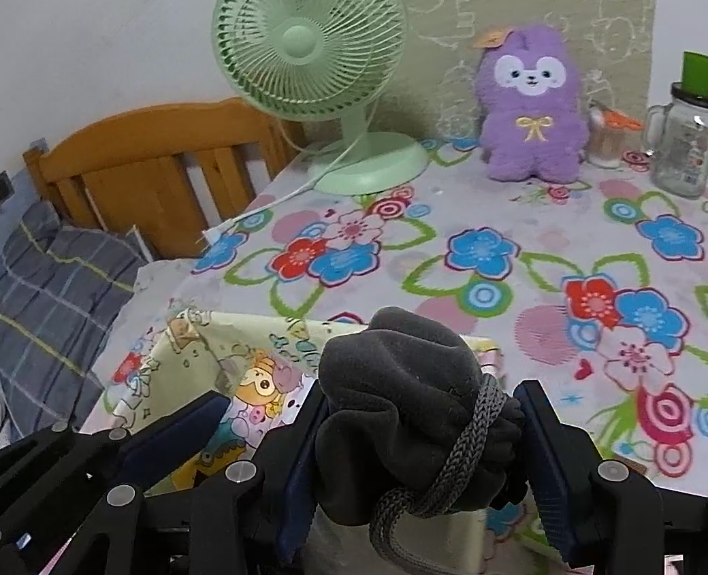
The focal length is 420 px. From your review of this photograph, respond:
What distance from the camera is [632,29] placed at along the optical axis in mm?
406

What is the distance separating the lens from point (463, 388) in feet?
0.320

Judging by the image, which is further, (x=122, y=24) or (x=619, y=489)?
(x=122, y=24)

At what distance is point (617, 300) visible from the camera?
31.4 cm

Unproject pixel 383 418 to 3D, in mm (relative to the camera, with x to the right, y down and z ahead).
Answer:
(6, 29, 91)

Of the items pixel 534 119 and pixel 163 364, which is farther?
pixel 534 119

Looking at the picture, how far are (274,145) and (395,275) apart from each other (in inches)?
16.22

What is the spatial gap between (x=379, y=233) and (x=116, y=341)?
416mm

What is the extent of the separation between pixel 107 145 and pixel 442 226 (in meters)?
0.821

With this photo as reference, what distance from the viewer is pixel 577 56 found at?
0.468 metres

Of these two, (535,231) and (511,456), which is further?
(535,231)

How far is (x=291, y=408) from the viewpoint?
6.04 inches

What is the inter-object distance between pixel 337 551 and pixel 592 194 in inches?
18.29

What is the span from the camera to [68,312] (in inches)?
30.41

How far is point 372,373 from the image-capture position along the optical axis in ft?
0.319

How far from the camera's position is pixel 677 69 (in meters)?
0.411

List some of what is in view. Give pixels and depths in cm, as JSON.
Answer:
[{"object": "green lid", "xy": [701, 73], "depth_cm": 31.0}, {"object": "flowered cloth", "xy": [634, 282], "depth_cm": 32.4}, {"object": "green desk fan", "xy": [320, 56], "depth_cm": 38.3}]

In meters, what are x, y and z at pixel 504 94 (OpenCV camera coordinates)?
(0.179, -0.242, 0.456)
